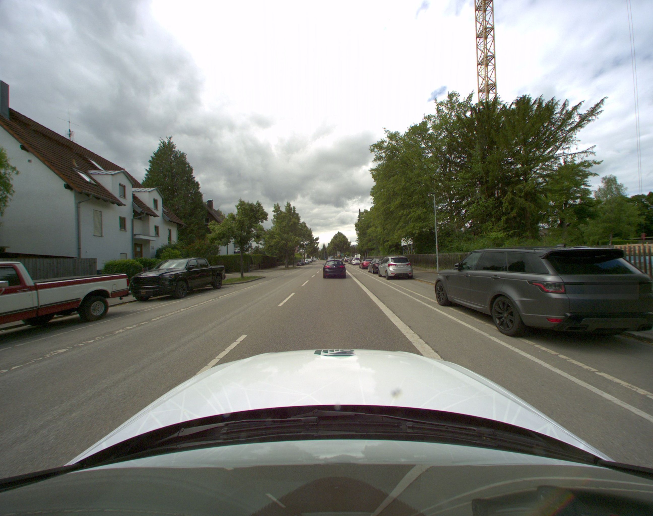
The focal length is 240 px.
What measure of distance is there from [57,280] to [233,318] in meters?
4.68

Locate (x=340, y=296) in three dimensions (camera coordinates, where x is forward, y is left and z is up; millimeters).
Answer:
(9685, -364, -1562)

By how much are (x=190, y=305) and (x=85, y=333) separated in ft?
10.8

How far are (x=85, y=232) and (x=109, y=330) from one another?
13515mm

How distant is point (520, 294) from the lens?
14.4 feet

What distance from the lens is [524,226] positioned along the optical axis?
16.8m

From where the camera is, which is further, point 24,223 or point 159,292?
point 24,223

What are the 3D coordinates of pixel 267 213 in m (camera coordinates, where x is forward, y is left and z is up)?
(22.40, 5.86, 3.93)

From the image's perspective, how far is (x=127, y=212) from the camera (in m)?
18.7

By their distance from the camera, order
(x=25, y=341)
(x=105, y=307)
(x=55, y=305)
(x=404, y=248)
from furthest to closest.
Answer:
(x=404, y=248), (x=105, y=307), (x=55, y=305), (x=25, y=341)

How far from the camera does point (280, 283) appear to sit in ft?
52.0

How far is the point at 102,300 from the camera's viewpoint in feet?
24.6

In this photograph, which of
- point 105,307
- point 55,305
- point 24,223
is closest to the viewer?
point 55,305

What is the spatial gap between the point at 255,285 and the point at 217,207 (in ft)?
147

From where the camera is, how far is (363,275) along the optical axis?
20.3m

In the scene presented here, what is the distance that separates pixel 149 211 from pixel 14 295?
1791 centimetres

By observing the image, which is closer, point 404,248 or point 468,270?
point 468,270

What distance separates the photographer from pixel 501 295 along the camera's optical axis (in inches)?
194

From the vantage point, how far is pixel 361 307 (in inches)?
293

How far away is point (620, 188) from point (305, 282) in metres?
82.1

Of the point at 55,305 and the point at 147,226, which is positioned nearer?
the point at 55,305

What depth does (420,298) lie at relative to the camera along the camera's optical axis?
890 cm

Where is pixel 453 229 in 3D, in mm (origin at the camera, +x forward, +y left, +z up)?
(18545, -9307, 2028)
